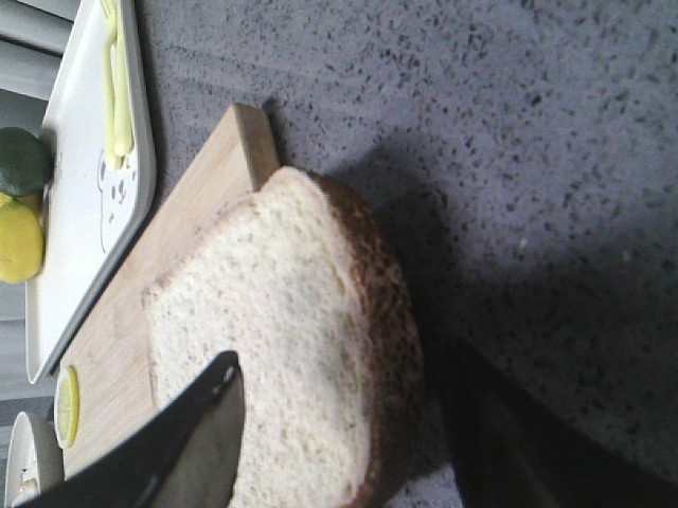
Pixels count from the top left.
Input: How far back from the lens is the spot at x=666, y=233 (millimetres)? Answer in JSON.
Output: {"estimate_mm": 105}
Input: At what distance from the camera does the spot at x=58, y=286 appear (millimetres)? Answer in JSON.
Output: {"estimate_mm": 511}
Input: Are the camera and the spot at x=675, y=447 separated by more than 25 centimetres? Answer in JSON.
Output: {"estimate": false}
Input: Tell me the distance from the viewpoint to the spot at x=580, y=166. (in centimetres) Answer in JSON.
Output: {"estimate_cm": 12}
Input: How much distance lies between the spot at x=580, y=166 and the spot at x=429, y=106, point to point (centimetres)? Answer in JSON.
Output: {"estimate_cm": 5}
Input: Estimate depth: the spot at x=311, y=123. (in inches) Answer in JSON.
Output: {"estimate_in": 8}
